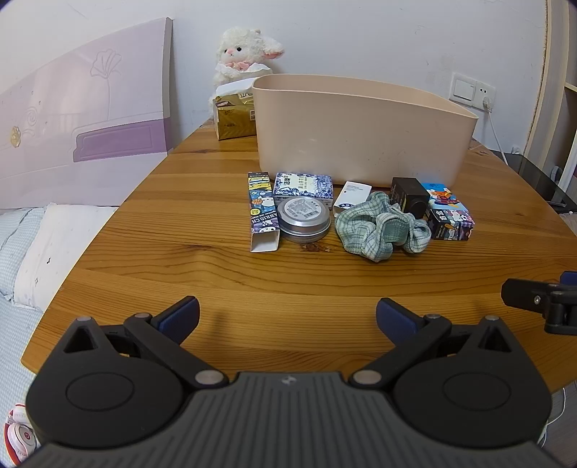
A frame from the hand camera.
Can you tell how far the surface at 252,141 is from the camera? Measure in centimetres.
45.2 cm.

Give the depth of the surface at 143,391 relative to the camera. Measure in centimetres.
4.9 cm.

Say the depth of the surface at 325,241. Measure in centimetres.
24.8 cm.

Give the depth of the surface at 159,152 relative to the camera. Measure in centimetres.
64.0 cm.

